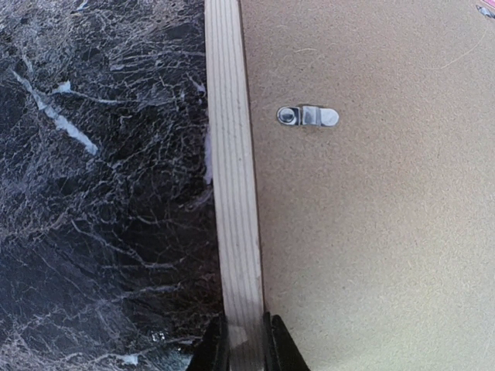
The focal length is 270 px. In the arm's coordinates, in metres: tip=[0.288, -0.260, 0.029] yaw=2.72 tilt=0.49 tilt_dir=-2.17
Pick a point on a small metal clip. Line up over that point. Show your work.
Small metal clip: at (305, 115)
Where the gripper would land: (244, 316)
Offset right in the image ≈ 0.025 m
Offset up in the image ≈ 0.084 m
Image right, in the arm's axes = (cos(yaw), sin(yaw)) = (cos(2.72), sin(2.72)) = (-0.912, 0.409)
Image up, in the arm's axes = (-sin(yaw), cos(yaw)) = (-0.409, -0.912)
Move = offset right × image right + offset up × image up = 0.025 × (-0.912, 0.409) + 0.084 × (-0.409, -0.912) = (-0.057, -0.066) m
New position = tip + move = (0.288, -0.260) + (-0.057, -0.066) = (0.231, -0.326) m
Length of the move = √((-0.057)² + (-0.066)²) = 0.087 m
Lined up before moving (within 0.02 m)? 0.087 ≥ 0.02, so no
